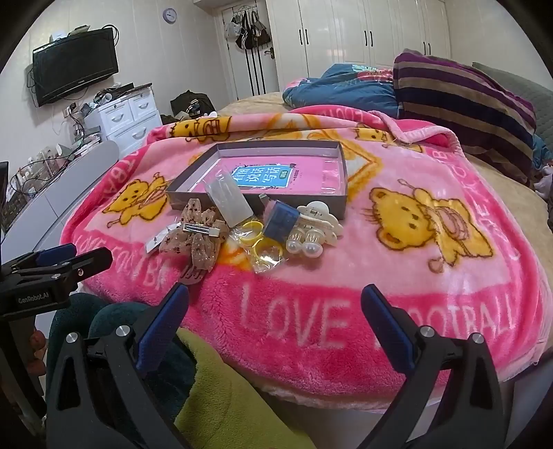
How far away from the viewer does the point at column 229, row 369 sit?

17.6 centimetres

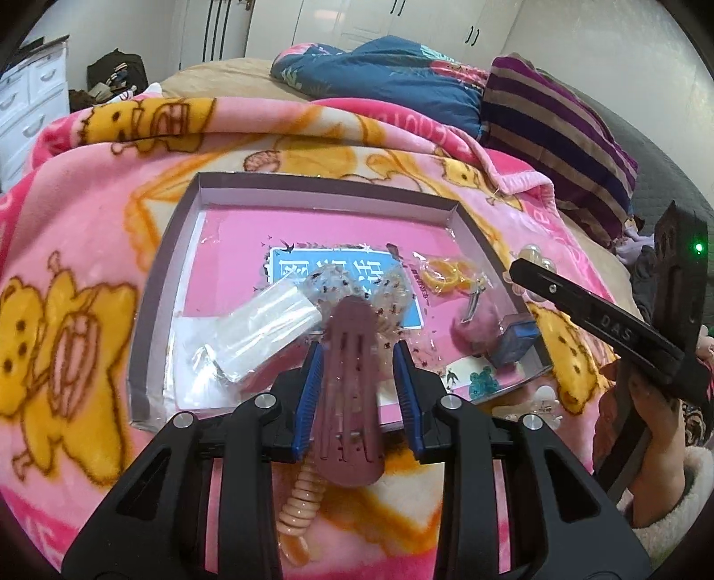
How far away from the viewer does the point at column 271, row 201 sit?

26.4 centimetres

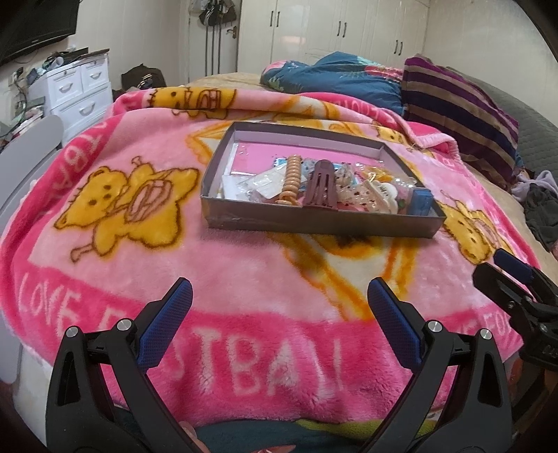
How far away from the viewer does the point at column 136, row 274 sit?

16.3 centimetres

